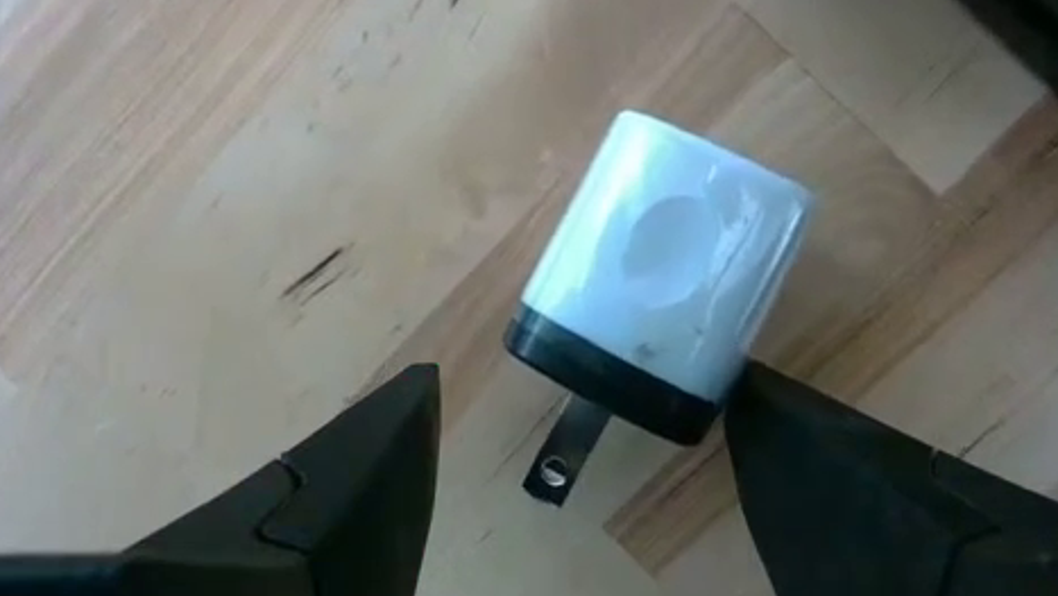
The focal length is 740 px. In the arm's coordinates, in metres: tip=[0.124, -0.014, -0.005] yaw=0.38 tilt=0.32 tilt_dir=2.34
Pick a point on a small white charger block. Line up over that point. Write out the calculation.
Small white charger block: pixel (662, 266)
Going straight down, the gripper lands at: (598, 400)
Error right in the image ≈ 0.007 m
Error up in the image ≈ 0.021 m
Image right, in the arm's axes = (cos(yaw), sin(yaw)) = (cos(0.38), sin(0.38)) = (0.929, 0.371)
Image up, in the arm's axes = (-sin(yaw), cos(yaw)) = (-0.371, 0.929)
Move = error right × image right + error up × image up = 0.007 × (0.929, 0.371) + 0.021 × (-0.371, 0.929) = (-0.001, 0.022) m
New position = tip + move = (0.124, -0.014) + (-0.001, 0.022) = (0.123, 0.008) m
Length of the move = √((-0.001)² + 0.022²) = 0.022 m
Already lined up (within 0.02 m)? 0.022 ≥ 0.02, so no
